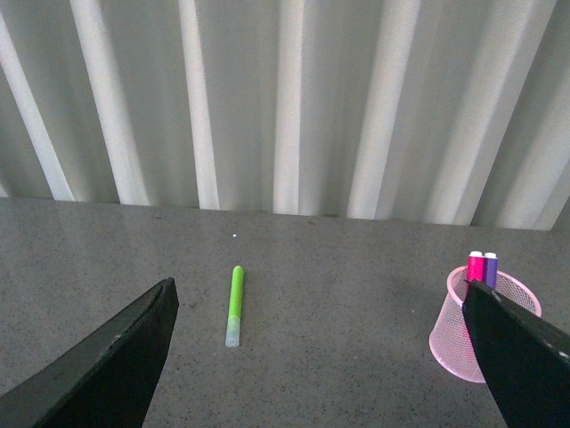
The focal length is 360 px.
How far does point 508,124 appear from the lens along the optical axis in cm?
59.0

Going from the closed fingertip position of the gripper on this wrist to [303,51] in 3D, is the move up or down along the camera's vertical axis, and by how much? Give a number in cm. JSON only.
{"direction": "up", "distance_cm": 26.6}

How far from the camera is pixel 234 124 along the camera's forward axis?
2.014 feet

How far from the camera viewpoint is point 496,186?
2.223ft

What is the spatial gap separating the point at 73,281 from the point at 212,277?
0.195 metres

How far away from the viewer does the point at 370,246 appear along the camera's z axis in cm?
61.0

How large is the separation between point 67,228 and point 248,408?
1.521ft

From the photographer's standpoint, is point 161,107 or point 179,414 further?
point 161,107

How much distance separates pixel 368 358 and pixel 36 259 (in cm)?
50.2

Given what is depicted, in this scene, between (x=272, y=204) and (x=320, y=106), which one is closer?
(x=320, y=106)

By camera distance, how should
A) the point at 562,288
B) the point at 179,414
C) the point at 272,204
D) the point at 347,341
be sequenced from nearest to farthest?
the point at 179,414 < the point at 347,341 < the point at 562,288 < the point at 272,204

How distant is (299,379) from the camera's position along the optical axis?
383 mm

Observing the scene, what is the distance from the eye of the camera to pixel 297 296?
493mm

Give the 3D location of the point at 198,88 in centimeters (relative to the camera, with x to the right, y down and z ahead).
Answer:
(-13.5, -20.4, 55.5)

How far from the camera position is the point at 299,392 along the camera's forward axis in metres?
0.370

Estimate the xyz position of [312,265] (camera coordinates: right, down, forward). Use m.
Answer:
(0.043, 0.072, 0.557)

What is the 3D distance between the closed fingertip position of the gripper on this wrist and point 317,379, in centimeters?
32.3

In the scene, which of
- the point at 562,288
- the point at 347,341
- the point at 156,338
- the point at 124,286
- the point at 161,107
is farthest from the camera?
the point at 161,107

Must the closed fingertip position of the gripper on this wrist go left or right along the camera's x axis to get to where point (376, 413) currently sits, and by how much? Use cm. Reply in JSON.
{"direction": "right", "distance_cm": 8.3}

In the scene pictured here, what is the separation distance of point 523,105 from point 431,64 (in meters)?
0.182

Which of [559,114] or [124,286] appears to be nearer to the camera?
[124,286]

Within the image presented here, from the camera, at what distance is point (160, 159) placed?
0.676 meters

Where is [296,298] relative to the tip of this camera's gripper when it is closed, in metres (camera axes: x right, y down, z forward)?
(0.007, 0.088, 0.388)

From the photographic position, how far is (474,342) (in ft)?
0.311

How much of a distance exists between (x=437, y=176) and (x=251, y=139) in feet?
1.167

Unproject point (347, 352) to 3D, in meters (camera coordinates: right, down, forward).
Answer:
(0.074, 0.157, 0.416)

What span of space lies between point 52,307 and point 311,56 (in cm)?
49.6
